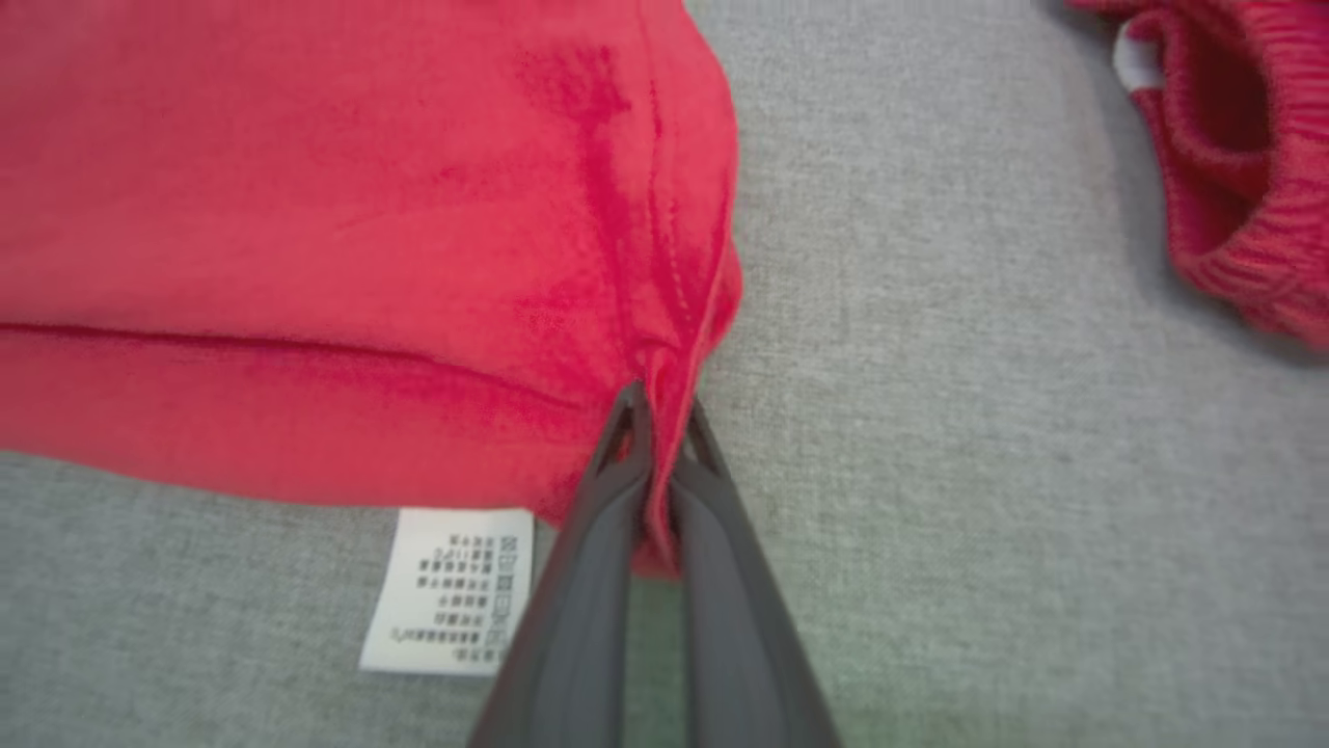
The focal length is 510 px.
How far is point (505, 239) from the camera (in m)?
0.105
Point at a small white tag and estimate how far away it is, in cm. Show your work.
Pixel: (451, 586)
Endpoints: (442, 674), (452, 510)
Span in pixels = √((452 - 442)² + (674 - 510)²) = 164 px
Physical span ≈ 2.7 cm
Depth = focal length · physical span / span in pixels = 510 · 2.7 / 164 = 8.4 cm
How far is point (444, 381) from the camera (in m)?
0.098
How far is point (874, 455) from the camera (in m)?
0.097
